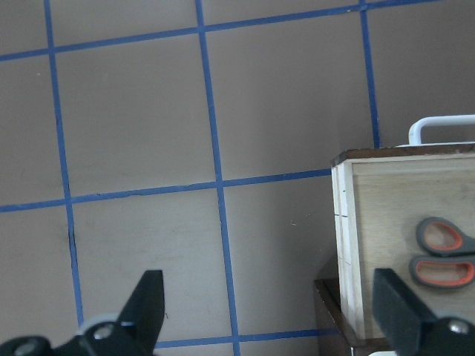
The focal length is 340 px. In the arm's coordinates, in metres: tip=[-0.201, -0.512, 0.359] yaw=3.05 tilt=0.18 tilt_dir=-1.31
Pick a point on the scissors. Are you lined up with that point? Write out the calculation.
Scissors: pixel (449, 268)
Going straight down, the gripper lands at: (263, 231)
Offset right in the image ≈ 0.204 m
Offset up in the image ≈ -0.030 m
Image right, in the arm's axes = (cos(yaw), sin(yaw)) = (cos(3.05), sin(3.05)) = (-0.996, 0.091)
Image up, in the arm's axes = (-sin(yaw), cos(yaw)) = (-0.091, -0.996)
Move = offset right × image right + offset up × image up = 0.204 × (-0.996, 0.091) + (-0.030) × (-0.091, -0.996) = (-0.200, 0.048) m
New position = tip + move = (-0.201, -0.512) + (-0.200, 0.048) = (-0.401, -0.464) m
Distance to move = √((-0.200)² + 0.048²) = 0.206 m
Lined up (within 0.02 m)? 0.206 ≥ 0.02, so no
